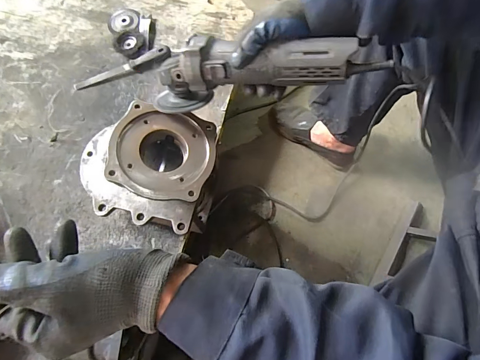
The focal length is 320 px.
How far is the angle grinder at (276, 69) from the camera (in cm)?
43.5
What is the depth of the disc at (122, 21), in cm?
89.5
